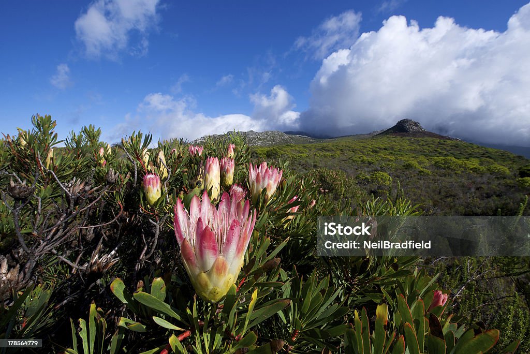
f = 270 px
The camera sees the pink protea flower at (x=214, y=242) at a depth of 0.30 m.
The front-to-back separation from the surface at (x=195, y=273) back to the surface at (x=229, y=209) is 0.05 m.
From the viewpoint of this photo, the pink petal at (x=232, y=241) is 0.31 m away.
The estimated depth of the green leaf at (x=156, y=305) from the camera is 0.28 m.
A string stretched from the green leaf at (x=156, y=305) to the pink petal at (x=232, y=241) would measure 0.10 m.
